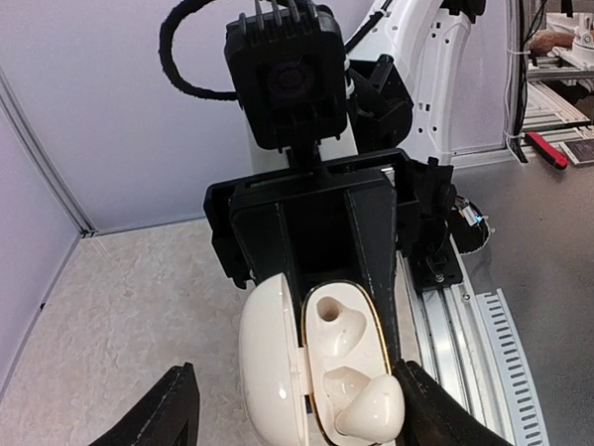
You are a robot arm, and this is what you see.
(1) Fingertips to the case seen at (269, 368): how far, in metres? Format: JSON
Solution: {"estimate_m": 0.021}
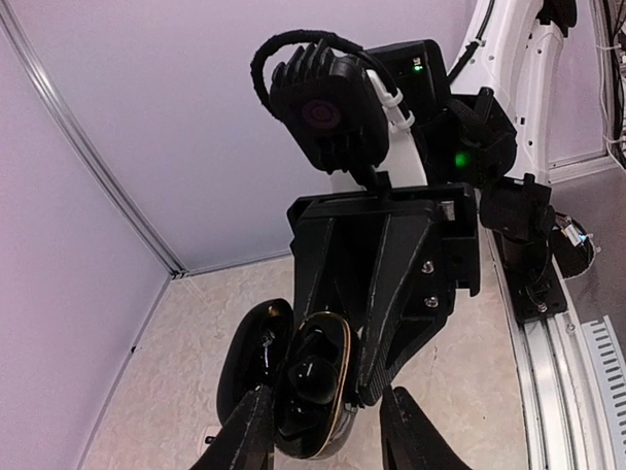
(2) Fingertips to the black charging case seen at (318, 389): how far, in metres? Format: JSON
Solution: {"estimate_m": 0.014}
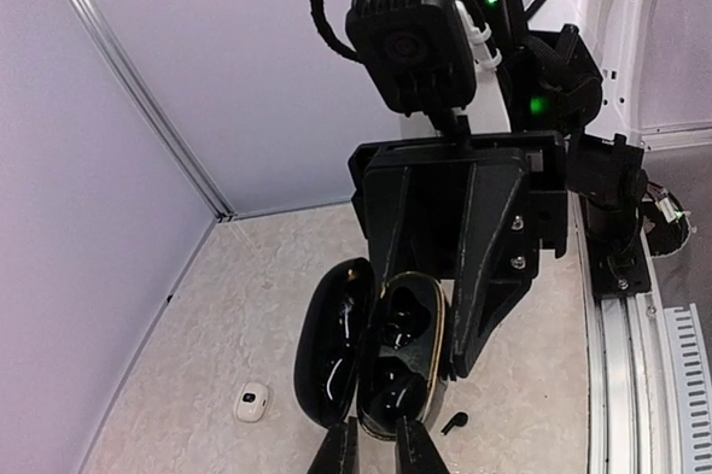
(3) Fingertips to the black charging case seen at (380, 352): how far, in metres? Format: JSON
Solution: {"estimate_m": 0.034}
